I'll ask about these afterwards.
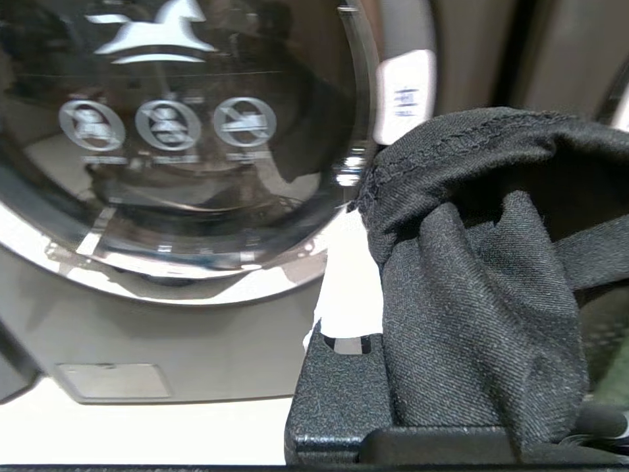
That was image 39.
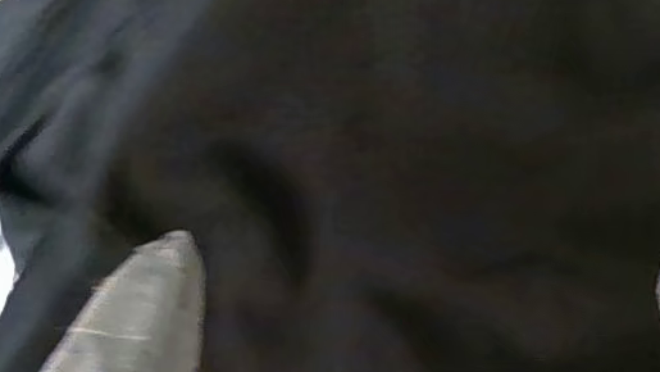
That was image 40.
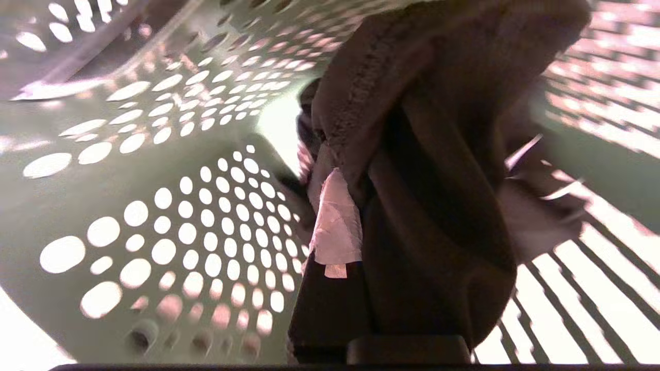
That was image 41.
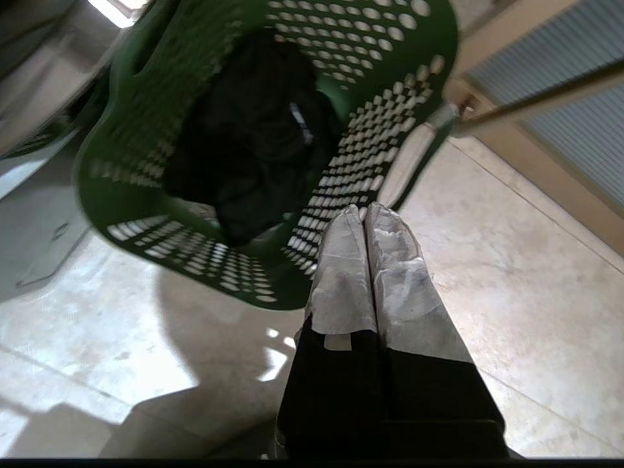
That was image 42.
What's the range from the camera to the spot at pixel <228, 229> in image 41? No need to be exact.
0.36 m
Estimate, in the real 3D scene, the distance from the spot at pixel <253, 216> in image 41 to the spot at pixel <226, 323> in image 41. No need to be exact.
0.12 m
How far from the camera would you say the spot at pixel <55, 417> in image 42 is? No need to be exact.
0.64 m
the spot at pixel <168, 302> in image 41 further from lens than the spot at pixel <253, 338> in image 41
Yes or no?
no
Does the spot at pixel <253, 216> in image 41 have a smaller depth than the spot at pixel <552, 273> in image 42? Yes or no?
yes
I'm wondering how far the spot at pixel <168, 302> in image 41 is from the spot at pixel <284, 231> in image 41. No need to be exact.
0.16 m
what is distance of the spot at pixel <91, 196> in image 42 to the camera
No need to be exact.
0.40 m
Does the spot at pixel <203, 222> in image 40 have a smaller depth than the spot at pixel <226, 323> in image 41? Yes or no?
yes
